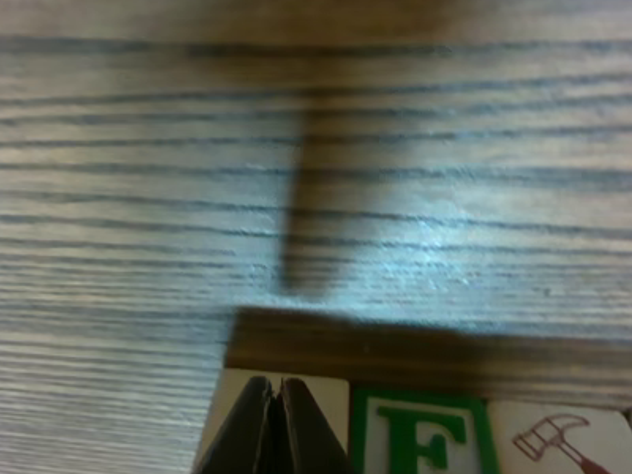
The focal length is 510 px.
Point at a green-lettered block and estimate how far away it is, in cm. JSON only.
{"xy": [424, 451], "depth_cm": 10.4}
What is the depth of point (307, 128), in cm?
8.6
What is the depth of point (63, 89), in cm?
8.9
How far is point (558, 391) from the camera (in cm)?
11.1
